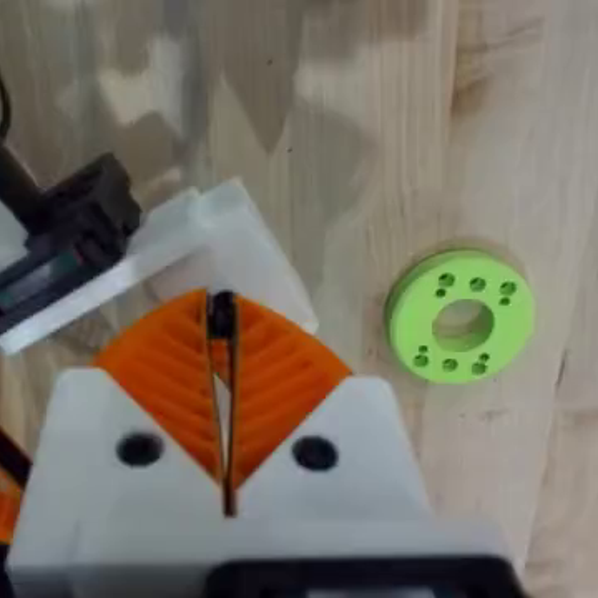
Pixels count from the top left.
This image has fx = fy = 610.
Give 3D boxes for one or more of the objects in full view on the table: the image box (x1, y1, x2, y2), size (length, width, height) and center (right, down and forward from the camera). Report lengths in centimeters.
1. green round disc: [385, 249, 535, 384]; [8.7, 8.6, 2.1]; [9.7, 0.8, 39.9] cm

